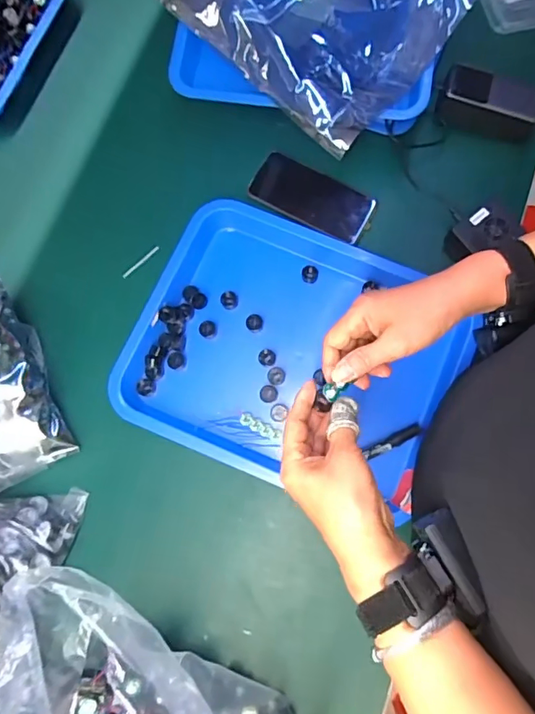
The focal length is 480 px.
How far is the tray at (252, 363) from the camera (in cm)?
58.1
